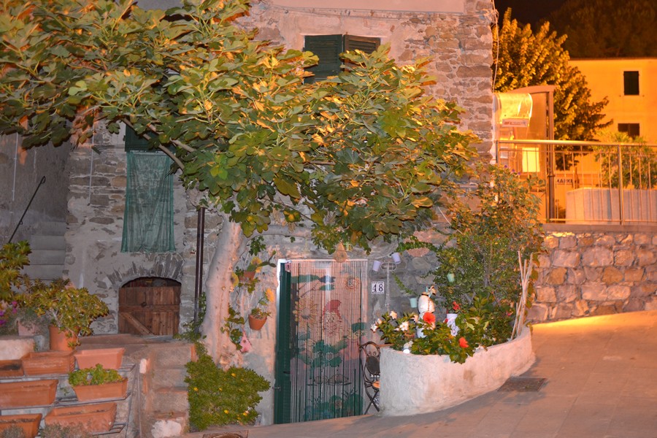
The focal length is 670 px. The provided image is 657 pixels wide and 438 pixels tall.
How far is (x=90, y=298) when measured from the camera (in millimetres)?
8070

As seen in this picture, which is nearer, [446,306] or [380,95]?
[380,95]

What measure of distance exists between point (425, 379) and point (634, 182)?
6.13 meters

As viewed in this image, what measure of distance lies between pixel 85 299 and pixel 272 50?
3741 mm

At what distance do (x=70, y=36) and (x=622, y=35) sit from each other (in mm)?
29657

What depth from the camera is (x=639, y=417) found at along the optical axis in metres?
6.39

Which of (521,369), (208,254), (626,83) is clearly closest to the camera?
(521,369)

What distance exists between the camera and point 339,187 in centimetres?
776

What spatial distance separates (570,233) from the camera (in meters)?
10.9

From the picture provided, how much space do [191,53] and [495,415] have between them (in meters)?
4.97

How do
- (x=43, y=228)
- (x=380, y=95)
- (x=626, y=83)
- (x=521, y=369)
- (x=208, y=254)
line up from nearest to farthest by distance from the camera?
(x=380, y=95)
(x=521, y=369)
(x=208, y=254)
(x=43, y=228)
(x=626, y=83)

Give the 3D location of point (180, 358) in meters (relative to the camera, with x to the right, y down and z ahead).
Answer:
(-1.94, 1.83, 8.75)

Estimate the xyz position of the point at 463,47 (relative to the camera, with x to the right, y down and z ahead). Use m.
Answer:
(2.14, -2.70, 10.52)

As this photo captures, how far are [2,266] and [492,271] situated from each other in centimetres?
625

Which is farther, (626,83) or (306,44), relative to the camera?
(626,83)

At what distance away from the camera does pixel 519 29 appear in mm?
21047

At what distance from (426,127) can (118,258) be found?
6.54 meters

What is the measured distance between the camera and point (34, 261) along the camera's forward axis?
451 inches

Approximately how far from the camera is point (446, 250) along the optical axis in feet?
31.8

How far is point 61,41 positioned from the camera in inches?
312

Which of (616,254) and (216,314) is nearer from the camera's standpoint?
(216,314)

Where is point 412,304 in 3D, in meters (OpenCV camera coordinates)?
(1.20, 1.23, 9.56)

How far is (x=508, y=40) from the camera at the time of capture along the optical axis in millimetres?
20922
